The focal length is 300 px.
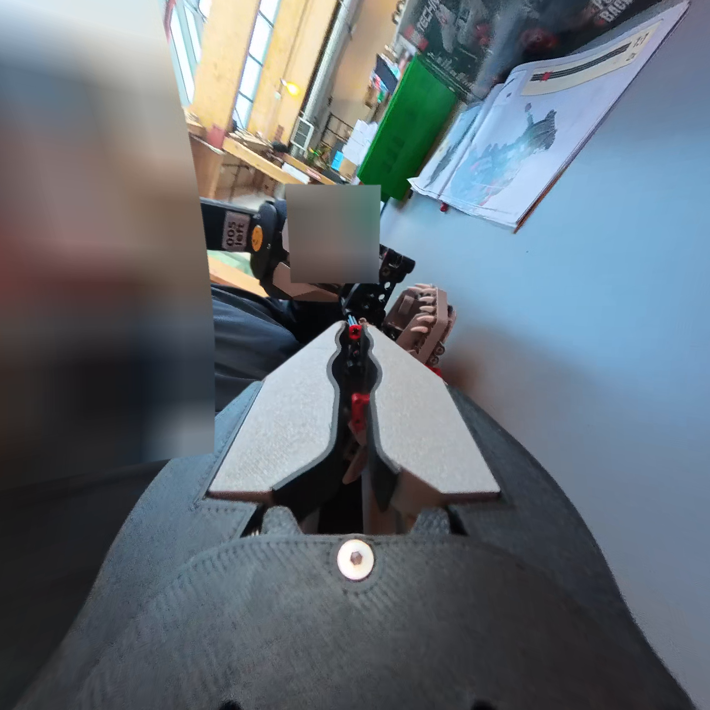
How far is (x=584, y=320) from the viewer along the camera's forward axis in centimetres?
13.8

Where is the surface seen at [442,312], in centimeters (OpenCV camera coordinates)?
(5.4, -2.6, 18.5)

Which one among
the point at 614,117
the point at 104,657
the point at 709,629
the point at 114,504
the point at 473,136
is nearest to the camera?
the point at 104,657

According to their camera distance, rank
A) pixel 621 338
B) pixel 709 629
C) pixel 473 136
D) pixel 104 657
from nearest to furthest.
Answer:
pixel 104 657
pixel 709 629
pixel 621 338
pixel 473 136

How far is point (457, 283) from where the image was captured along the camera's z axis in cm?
26.4

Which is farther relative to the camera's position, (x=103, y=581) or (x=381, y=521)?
(x=381, y=521)

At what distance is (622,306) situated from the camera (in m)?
0.12

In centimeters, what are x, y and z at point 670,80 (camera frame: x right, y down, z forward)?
(15.9, -13.8, 15.0)

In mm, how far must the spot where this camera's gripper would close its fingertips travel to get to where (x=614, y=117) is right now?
199

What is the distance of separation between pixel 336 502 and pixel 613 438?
0.24m

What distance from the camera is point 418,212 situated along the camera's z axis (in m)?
0.47

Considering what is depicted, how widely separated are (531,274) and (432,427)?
152 mm

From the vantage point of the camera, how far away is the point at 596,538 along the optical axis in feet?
0.33

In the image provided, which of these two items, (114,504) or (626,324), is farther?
(114,504)

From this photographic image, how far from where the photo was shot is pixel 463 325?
227 millimetres

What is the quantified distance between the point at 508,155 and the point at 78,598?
47.8cm

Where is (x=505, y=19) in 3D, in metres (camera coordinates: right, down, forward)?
(0.129, -0.288, 0.255)

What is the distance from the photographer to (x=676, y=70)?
149mm

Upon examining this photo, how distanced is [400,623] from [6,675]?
28.3 cm

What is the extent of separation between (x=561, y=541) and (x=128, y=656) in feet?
0.23

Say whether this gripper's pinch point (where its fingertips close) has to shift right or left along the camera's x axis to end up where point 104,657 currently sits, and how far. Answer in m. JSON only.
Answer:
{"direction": "left", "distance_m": 0.033}

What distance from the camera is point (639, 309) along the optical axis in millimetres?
118

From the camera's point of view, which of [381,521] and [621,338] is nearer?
[621,338]

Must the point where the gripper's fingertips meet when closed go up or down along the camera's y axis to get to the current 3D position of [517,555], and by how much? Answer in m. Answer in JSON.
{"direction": "down", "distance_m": 0.050}

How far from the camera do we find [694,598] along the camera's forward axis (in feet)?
0.25

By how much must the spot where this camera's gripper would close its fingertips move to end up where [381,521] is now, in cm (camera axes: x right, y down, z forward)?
(2.0, 13.5, 6.2)

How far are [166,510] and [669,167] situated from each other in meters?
0.22
